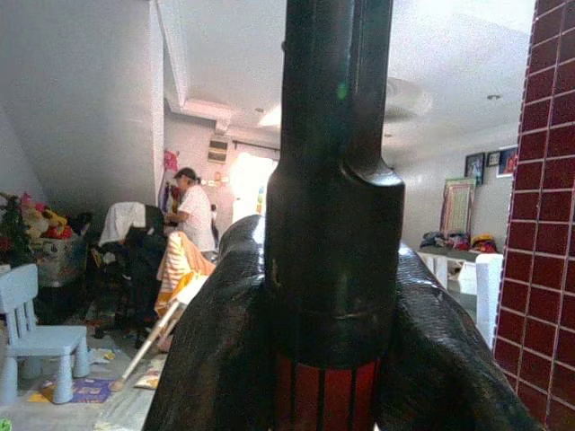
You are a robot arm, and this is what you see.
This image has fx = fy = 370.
Figure out whether pixel x=265, y=303 or pixel x=535, y=86 is nearer the camera. Pixel x=265, y=303
Figure out whether pixel x=367, y=399 or pixel x=544, y=97 is nearer the camera. Pixel x=367, y=399
What's the depth of pixel x=418, y=290 in this frame? 6.5 centimetres
In the actual world, pixel x=544, y=97 is how far from pixel x=418, y=290? 68.1 centimetres
Checking: how far is pixel x=349, y=402 from my camera right now? 6.3 centimetres
Work out how far pixel x=250, y=281 is from the camera's viewpoint. 6.5 centimetres
